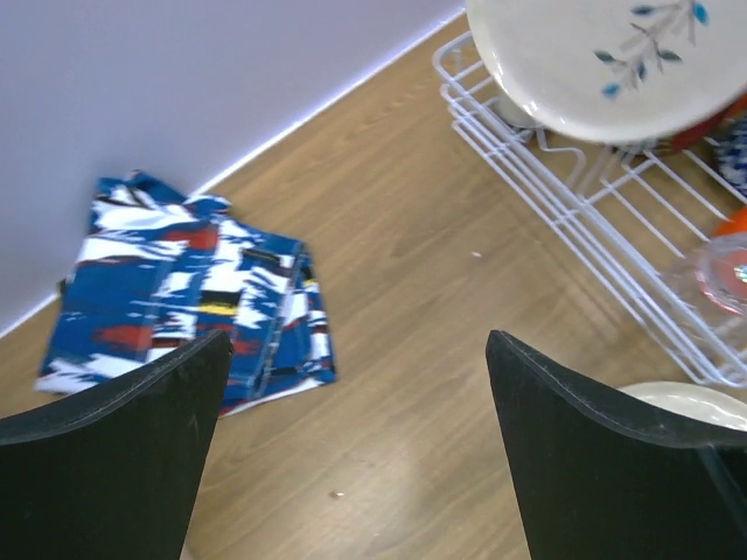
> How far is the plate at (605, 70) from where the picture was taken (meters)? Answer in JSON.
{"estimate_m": 0.311}
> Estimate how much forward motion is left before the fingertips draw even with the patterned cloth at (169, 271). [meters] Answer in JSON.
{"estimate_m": 0.240}
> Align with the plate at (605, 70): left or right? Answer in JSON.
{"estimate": "right"}
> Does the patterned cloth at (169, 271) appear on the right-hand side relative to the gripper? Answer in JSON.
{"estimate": false}
